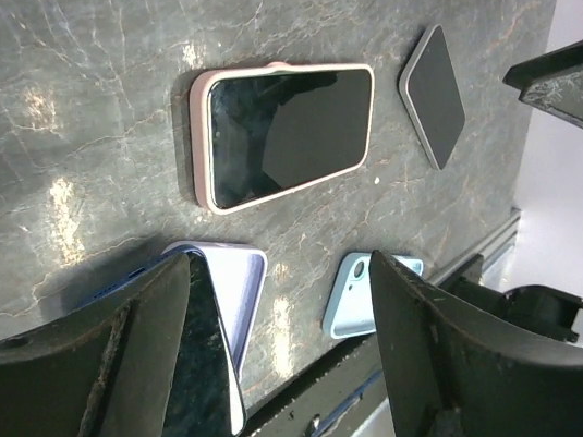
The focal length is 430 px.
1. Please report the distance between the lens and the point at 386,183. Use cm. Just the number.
38.4
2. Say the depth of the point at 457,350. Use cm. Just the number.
7.6
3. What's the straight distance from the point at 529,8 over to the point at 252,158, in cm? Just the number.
51.2
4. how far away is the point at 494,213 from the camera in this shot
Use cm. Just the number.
67.1
